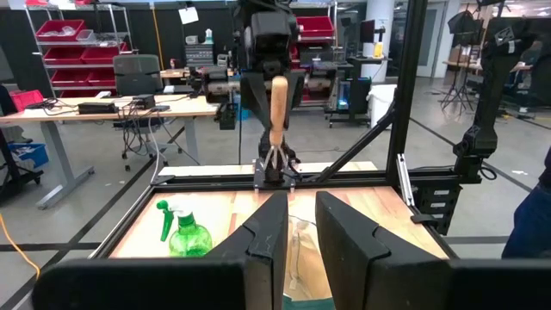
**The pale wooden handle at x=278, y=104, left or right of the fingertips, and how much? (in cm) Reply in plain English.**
The left/right displacement of the pale wooden handle at x=278, y=104 relative to the tool tip is 1.0cm to the left.

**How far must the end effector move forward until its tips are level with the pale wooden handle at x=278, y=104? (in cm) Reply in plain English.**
The forward offset of the pale wooden handle at x=278, y=104 from the gripper's fingertips along the approach axis is 21.8cm.

